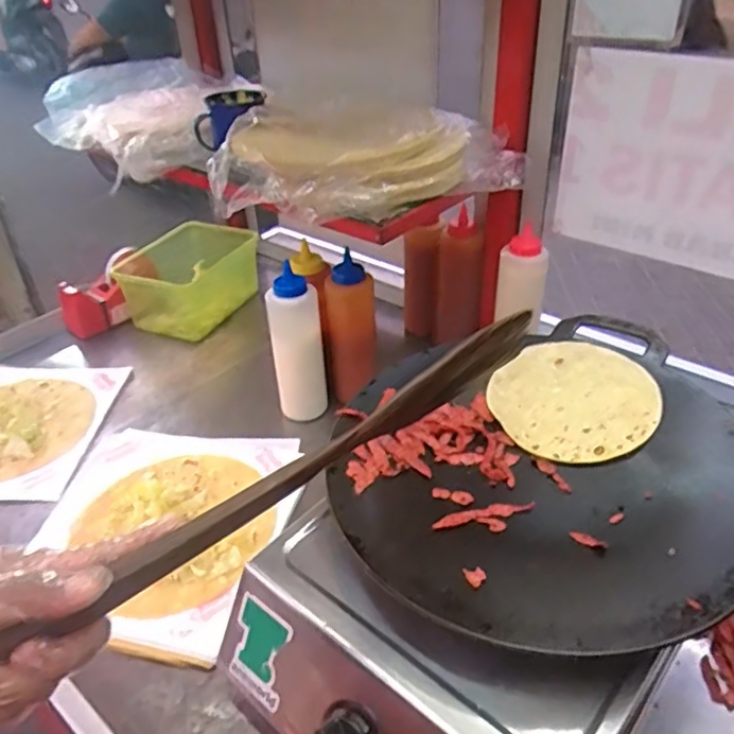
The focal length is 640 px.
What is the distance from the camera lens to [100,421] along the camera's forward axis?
0.841 meters

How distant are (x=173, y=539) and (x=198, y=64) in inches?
38.29

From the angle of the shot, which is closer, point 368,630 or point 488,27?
point 368,630

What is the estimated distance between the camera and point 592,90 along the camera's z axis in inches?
27.78

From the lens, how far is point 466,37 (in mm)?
766

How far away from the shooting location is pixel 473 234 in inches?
34.31

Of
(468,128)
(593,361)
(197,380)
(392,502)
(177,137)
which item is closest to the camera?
(392,502)

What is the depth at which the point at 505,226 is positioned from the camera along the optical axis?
833mm

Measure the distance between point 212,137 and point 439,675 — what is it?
0.658m

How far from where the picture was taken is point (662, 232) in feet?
2.361

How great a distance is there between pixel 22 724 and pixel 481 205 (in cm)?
171.4

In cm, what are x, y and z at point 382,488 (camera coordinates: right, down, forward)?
(1.2, 9.7, 50.8)

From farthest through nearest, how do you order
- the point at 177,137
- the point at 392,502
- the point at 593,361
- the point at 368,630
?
1. the point at 177,137
2. the point at 593,361
3. the point at 392,502
4. the point at 368,630

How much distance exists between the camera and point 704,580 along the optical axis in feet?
1.366

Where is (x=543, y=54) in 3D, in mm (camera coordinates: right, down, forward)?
(199, -351, 717)

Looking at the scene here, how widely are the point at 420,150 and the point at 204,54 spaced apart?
2.045 feet

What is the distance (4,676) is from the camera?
1.047 ft

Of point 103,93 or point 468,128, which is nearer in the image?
point 468,128

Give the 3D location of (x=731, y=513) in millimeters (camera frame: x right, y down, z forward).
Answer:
(261, 105, 457)

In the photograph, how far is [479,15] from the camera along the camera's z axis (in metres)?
0.741

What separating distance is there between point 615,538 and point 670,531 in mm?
38

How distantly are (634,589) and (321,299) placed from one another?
48.9 cm

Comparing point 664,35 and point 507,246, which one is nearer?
point 664,35
